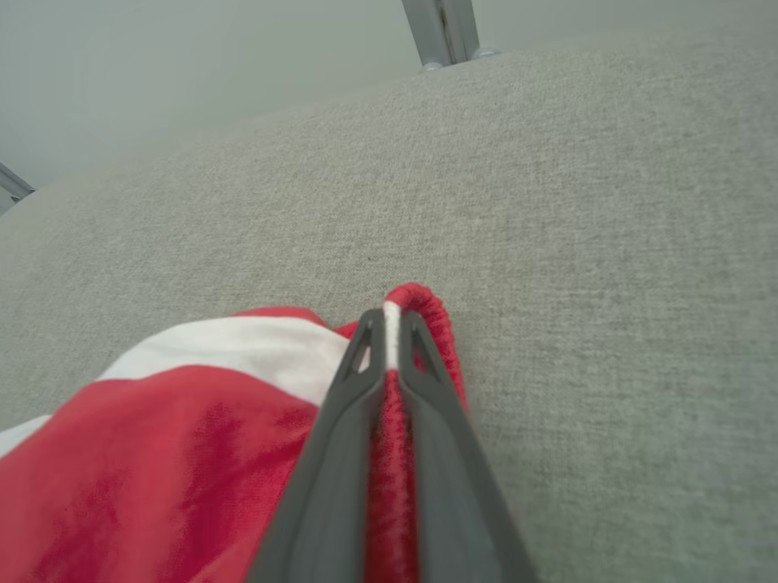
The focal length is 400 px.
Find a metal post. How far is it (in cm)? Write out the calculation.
Location: (443, 32)
Opposite edges: (412, 34), (475, 22)
Size in pixels = √((475 - 412)² + (34 - 22)²) = 64 px
Physical size ≈ 7.5 cm
Distance from the camera = focal length × physical size / size in pixels = 400 × 7.5 / 64 = 46.9 cm
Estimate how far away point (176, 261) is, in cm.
20.6
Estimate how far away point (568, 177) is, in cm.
14.2
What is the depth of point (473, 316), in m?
0.123
